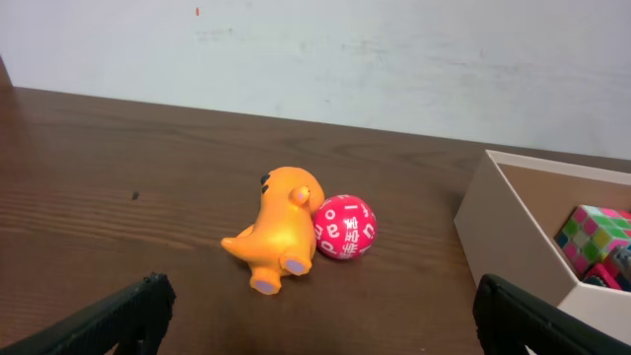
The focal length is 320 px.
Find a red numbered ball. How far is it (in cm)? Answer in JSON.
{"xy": [345, 221], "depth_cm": 29.2}
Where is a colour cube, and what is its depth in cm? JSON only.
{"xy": [596, 228], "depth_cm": 33.1}
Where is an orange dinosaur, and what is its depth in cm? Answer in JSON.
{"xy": [274, 245], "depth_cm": 25.4}
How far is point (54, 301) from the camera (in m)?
0.252
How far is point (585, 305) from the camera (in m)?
0.199
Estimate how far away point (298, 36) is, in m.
0.531
